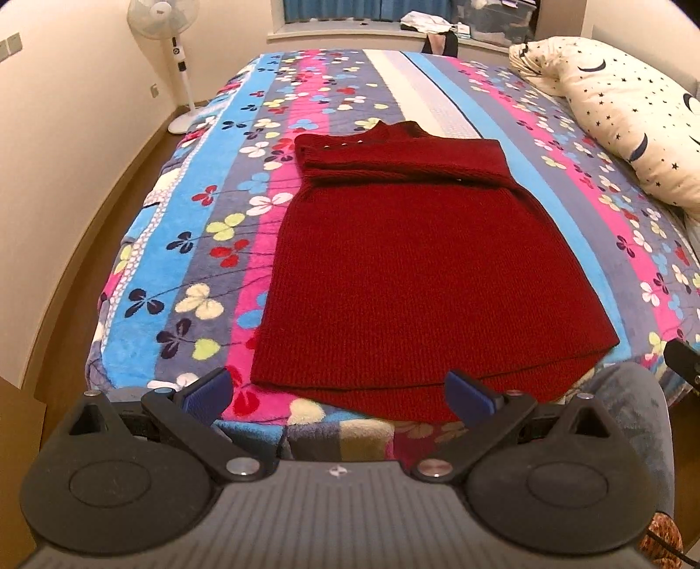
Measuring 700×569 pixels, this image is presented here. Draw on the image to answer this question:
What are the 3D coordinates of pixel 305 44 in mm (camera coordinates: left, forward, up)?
(239, 1717, 1667)

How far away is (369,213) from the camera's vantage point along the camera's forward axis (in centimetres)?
53.1

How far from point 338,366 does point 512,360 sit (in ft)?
0.75

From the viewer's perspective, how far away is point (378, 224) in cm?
51.5

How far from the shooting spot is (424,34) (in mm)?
1640

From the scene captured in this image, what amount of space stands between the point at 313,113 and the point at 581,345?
0.85 m

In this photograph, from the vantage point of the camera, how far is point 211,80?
5.939 feet

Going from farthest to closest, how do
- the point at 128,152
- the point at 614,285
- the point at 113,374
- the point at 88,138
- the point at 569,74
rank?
1. the point at 128,152
2. the point at 88,138
3. the point at 569,74
4. the point at 614,285
5. the point at 113,374

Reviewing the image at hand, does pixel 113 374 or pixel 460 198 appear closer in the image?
pixel 113 374

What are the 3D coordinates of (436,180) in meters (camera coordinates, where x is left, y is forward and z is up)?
(-0.187, 0.590, 0.218)

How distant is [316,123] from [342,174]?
1.047ft

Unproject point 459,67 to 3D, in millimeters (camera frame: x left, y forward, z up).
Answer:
(-589, 1260, 1125)

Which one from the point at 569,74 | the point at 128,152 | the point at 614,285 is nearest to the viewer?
the point at 614,285

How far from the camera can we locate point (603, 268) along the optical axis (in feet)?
1.58

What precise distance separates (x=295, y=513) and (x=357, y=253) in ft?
1.45

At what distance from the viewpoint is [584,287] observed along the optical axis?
1.436 feet

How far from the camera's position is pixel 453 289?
17.39 inches

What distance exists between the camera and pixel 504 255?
48.0 centimetres

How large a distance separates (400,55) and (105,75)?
1.56 m

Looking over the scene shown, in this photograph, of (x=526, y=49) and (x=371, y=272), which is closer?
(x=371, y=272)

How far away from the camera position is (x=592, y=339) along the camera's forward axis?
38.6 cm

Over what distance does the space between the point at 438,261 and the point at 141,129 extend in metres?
2.00

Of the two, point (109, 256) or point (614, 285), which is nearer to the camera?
point (614, 285)
